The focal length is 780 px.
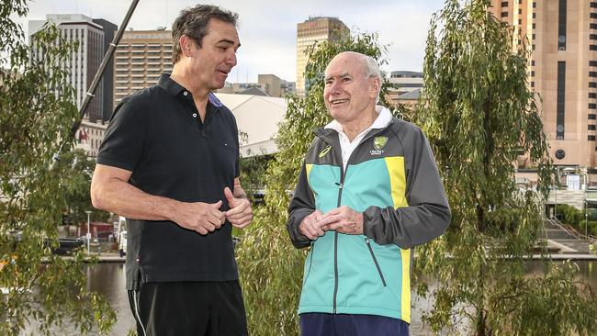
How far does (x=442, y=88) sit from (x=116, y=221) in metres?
49.1

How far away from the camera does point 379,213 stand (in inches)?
102

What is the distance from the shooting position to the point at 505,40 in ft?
39.8

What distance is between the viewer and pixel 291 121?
1148 cm

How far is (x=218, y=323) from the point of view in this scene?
8.55ft

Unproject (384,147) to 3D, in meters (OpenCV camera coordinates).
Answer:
(0.30, -0.07, 2.69)

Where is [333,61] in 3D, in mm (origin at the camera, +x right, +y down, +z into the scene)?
(130, -394, 2869)

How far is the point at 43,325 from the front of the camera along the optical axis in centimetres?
855

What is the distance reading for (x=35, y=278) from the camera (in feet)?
28.1

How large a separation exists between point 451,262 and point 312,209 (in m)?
8.66

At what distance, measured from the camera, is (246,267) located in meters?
9.91

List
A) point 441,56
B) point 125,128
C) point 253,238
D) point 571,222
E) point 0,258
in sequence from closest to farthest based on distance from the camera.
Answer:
point 125,128 < point 0,258 < point 253,238 < point 441,56 < point 571,222

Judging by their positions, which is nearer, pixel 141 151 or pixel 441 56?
pixel 141 151

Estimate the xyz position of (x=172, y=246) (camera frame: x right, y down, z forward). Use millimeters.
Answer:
(-403, 251, 2484)

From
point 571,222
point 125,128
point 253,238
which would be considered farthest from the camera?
point 571,222

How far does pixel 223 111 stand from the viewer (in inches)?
111

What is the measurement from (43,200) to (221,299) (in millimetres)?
6572

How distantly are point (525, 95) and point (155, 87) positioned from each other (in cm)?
1002

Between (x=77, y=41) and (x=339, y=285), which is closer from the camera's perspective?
(x=339, y=285)

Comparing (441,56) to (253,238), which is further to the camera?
(441,56)

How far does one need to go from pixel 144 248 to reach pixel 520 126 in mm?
9889

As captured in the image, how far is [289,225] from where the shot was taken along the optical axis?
2.87 m

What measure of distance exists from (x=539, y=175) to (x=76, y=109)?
6.65 m
